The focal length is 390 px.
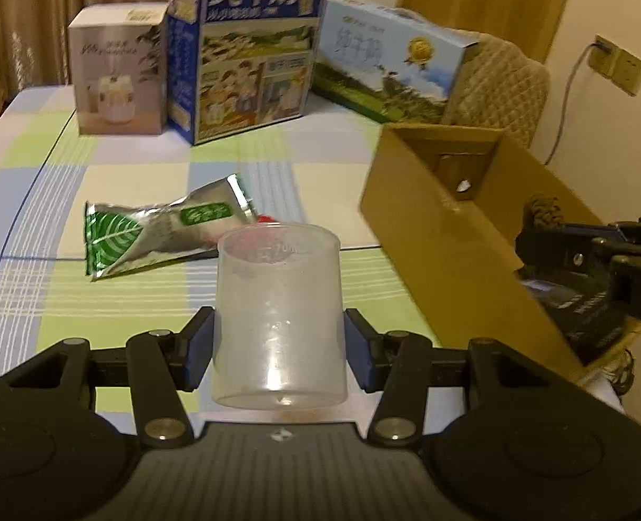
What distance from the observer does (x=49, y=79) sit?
1.198m

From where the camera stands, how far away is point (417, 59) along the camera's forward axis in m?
0.590

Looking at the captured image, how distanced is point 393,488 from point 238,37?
0.535 m

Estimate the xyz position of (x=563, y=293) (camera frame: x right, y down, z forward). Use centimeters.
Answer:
(19.7, 3.1, 27.3)

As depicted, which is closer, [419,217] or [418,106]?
[419,217]

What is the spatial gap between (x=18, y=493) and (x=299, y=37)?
61.9 centimetres

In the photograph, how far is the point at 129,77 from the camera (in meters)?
0.451

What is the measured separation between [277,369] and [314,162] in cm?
47.9

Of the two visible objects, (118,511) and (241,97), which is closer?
(118,511)

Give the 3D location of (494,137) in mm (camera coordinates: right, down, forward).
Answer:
(249, -165, 494)

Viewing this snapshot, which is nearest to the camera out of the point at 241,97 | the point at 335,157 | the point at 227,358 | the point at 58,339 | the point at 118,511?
the point at 118,511

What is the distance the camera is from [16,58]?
41.70 inches

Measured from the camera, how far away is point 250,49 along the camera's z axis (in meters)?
0.483

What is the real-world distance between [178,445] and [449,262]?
0.329 meters

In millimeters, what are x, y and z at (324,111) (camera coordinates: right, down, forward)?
(11, -274, 690)

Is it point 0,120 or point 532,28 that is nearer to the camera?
point 0,120

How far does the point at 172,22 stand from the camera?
1.416 ft

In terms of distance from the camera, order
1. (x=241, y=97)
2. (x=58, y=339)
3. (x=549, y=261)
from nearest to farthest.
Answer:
(x=549, y=261), (x=58, y=339), (x=241, y=97)

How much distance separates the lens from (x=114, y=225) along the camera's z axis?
0.357 metres

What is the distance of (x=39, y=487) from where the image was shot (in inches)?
1.55

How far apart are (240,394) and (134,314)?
257 millimetres

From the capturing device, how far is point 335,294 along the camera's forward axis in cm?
14.1

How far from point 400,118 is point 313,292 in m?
0.616
